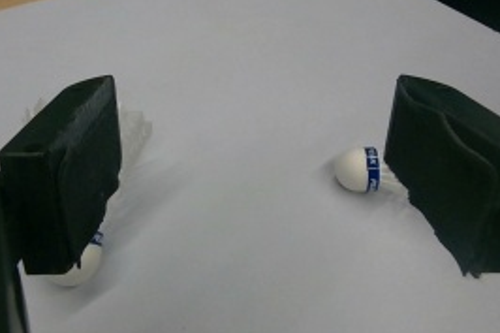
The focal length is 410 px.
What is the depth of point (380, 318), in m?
0.20
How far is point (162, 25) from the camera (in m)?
0.34
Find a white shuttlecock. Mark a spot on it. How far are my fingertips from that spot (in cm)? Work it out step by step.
Where the fingertips would meet: at (262, 126), depth ~ 11.2 cm
White shuttlecock: at (365, 175), depth ~ 23.4 cm
Forward = object depth - fingertip depth = 23.4 - 11.2 = 12.2 cm
Right of the fingertips ~ 7.0 cm
Down from the fingertips ~ 3.1 cm
Straight-line distance = sqrt(forward**2 + right**2 + down**2) = sqrt(12.2**2 + 7.0**2 + 3.1**2) = 14.4 cm
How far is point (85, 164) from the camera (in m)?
0.08
